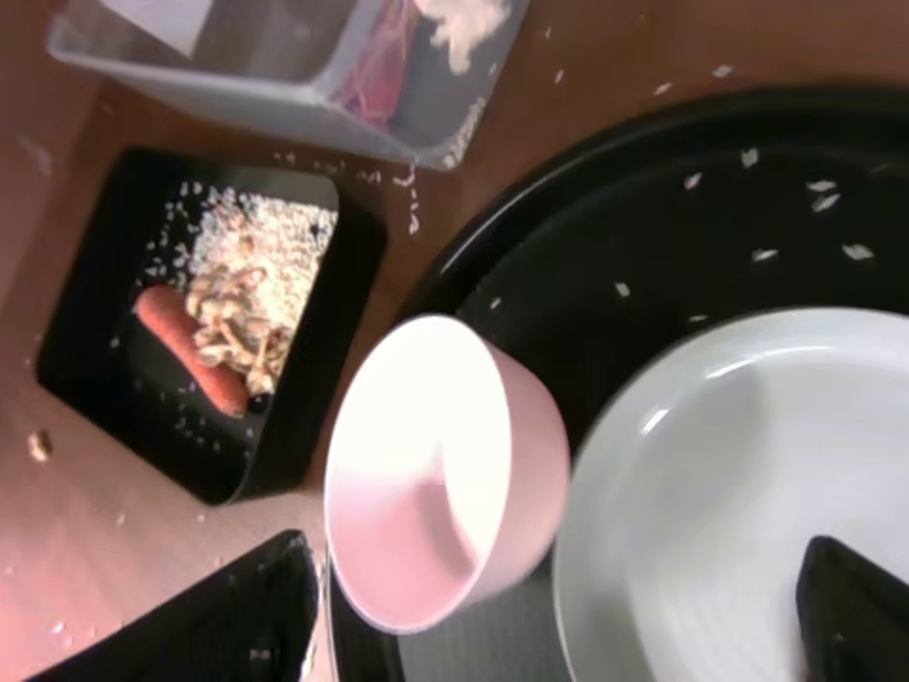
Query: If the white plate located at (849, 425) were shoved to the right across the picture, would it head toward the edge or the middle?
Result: the edge
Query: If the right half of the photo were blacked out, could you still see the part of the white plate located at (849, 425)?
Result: no
